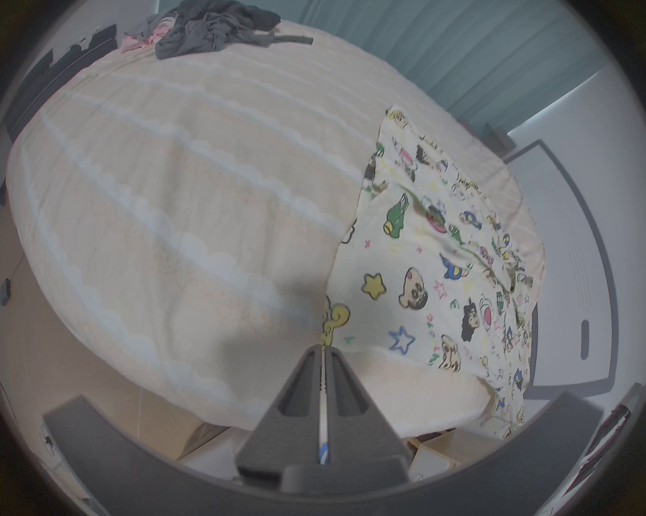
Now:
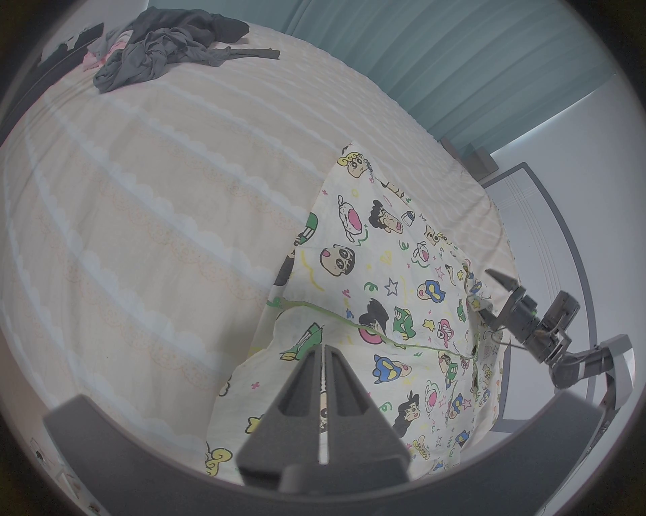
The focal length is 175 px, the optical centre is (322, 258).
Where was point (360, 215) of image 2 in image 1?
[409, 153]
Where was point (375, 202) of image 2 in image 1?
[418, 146]
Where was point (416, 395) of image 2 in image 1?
[473, 303]
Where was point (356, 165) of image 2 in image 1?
[401, 119]
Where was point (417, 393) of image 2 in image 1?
[474, 303]
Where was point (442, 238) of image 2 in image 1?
[472, 186]
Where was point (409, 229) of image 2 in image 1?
[445, 172]
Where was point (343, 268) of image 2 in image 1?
[408, 177]
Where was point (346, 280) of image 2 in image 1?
[412, 184]
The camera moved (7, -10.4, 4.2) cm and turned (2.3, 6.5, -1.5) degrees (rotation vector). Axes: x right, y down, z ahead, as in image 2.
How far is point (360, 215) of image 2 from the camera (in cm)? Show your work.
Same point in image 1: (409, 153)
Lens distortion: too large to triangulate
Depth ≈ 22.3 cm
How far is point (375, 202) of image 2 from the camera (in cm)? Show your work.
Same point in image 1: (418, 146)
Lens distortion: too large to triangulate
Depth ≈ 23.7 cm
